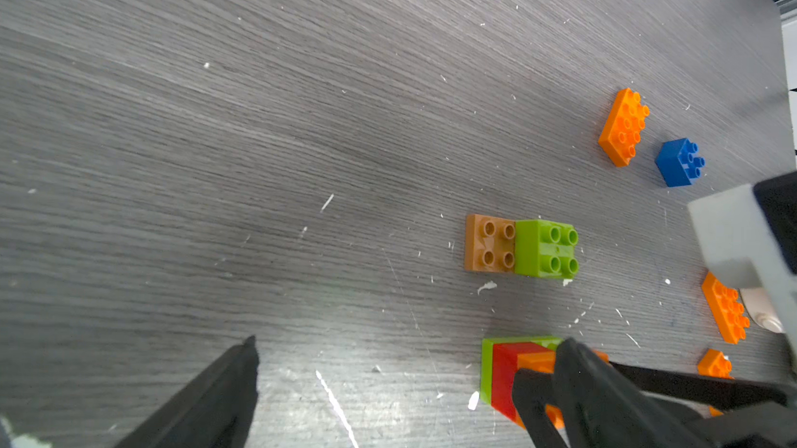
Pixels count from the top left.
tool tip to the orange brick at (618, 141) (cm)	27
tool tip to the lime green brick at (544, 241) (cm)	13
